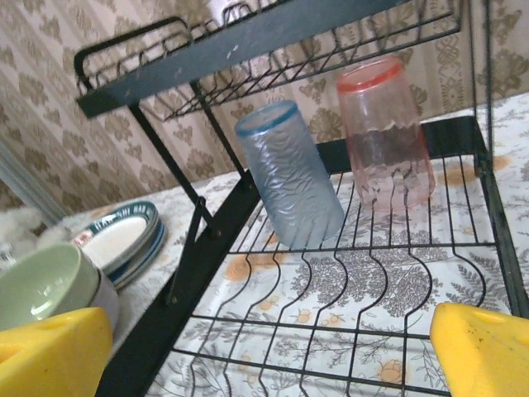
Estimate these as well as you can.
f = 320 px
### With sorted(objs, key=lambda o: o.x), would the pale green bowl at column 52, row 281 appear before or after a detection at the image's centre column?
before

### Which side of the frame, right or left, is free of the pale green bowl at column 52, row 281?
right

